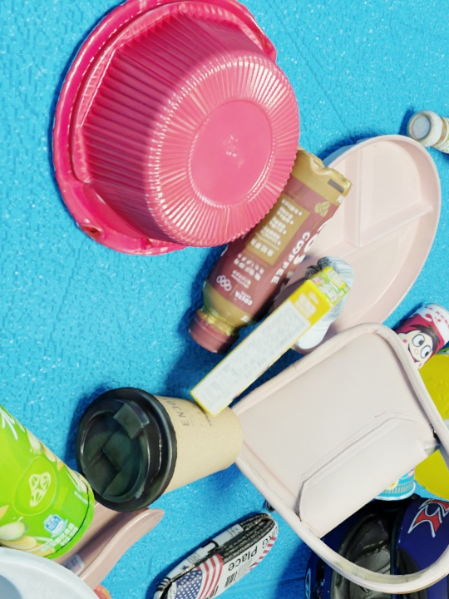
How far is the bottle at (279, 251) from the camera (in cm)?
61.3
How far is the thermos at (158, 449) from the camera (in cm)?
61.5
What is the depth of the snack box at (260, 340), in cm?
63.6
